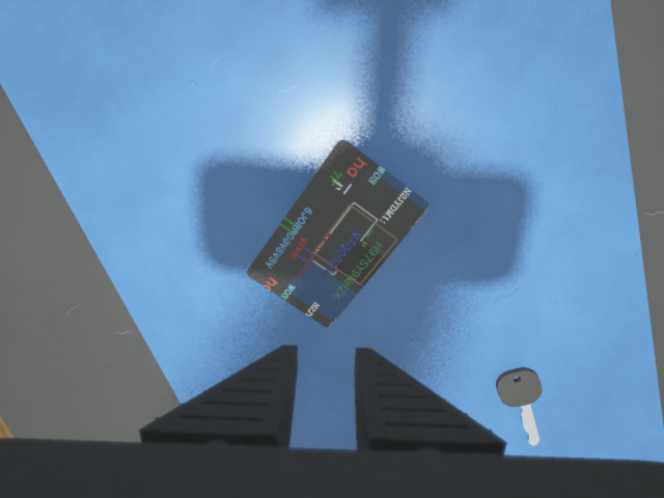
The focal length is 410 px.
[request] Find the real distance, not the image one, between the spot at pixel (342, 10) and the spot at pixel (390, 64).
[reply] 30 mm.
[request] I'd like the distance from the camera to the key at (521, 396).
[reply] 229 mm.
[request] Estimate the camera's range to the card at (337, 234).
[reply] 207 mm.
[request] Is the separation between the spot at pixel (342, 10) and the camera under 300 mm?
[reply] Yes.
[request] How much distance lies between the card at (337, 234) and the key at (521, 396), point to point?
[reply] 138 mm.
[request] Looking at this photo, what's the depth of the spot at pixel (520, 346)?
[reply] 222 mm.
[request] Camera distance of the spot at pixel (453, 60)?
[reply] 178 mm.
